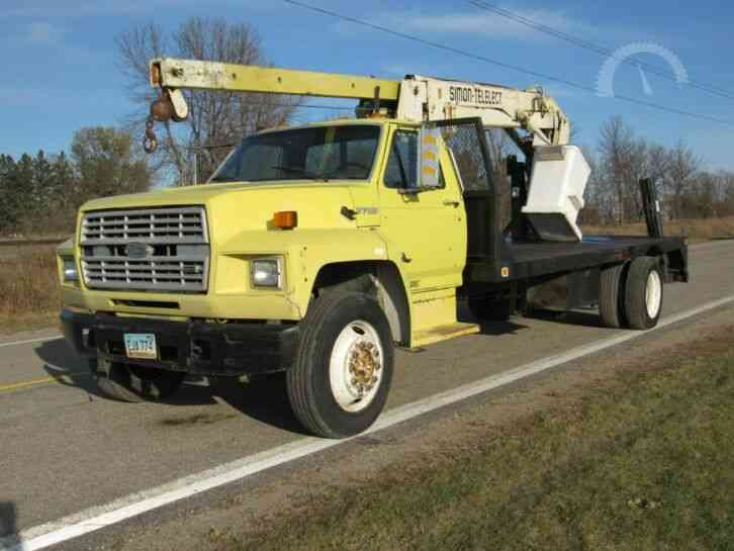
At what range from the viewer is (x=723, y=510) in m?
3.80

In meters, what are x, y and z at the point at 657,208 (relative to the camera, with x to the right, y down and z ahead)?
(4.46, -1.02, 11.78)

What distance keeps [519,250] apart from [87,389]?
4975 millimetres

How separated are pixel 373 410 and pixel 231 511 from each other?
1597 millimetres

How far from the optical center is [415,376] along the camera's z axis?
7.43 meters

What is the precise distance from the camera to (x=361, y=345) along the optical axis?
5320mm

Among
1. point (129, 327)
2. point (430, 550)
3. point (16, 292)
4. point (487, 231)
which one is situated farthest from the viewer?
point (16, 292)

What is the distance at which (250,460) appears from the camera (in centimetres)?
491

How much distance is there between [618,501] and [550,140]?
8764mm

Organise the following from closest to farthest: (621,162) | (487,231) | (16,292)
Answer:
(487,231) → (16,292) → (621,162)

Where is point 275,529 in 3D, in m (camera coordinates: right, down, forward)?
(-0.45, 1.25, 3.79)

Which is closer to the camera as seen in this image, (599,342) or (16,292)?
(599,342)

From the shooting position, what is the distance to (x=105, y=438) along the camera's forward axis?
5.49 meters

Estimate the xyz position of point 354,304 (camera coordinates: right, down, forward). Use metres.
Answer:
(-0.09, 0.20, 5.20)

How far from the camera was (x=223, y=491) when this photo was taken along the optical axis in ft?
14.3

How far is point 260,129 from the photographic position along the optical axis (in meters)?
7.77

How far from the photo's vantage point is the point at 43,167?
3000 inches

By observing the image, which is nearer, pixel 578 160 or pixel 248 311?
pixel 248 311

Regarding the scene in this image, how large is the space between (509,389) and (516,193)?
5.06 metres

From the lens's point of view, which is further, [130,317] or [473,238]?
[473,238]

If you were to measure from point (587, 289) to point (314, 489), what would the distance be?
20.7 feet

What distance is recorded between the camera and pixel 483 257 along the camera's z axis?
23.9ft

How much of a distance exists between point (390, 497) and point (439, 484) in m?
0.32
